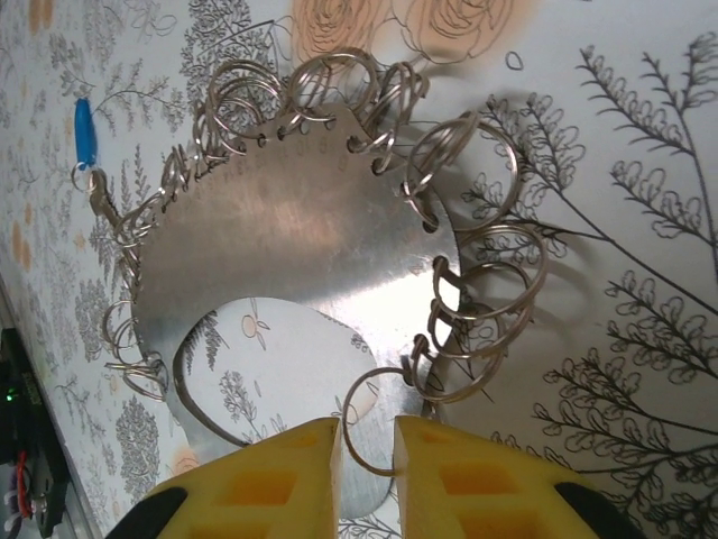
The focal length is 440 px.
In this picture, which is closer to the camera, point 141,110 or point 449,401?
point 449,401

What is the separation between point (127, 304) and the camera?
22.9 centimetres

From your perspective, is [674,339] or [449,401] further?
[449,401]

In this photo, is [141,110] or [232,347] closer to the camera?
[232,347]

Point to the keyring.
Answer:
[292, 236]

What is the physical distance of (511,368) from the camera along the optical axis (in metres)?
0.090

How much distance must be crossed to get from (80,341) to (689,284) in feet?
1.065

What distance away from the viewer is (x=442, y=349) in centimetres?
9.8

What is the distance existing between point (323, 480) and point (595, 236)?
62 mm

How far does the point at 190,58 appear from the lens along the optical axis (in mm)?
177

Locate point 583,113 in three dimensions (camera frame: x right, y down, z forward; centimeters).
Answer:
(4.0, -2.8, 7.9)

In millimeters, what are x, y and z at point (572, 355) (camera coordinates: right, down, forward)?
(39, 16, 82)

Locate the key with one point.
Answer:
[82,121]

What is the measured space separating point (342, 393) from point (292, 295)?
31 mm

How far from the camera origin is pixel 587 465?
8.0cm

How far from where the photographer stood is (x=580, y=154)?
0.080m

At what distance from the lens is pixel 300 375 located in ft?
0.443

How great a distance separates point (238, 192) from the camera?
0.138 meters
